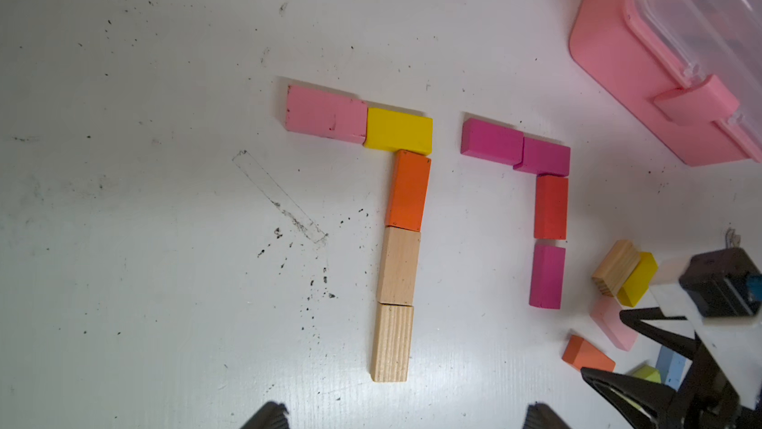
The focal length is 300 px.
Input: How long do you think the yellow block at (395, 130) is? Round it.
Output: 0.06 m
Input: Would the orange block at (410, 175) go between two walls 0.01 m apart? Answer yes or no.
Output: No
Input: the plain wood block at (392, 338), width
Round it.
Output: 0.03 m
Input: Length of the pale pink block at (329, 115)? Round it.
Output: 0.06 m
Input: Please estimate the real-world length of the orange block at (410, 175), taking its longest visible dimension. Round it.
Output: 0.06 m
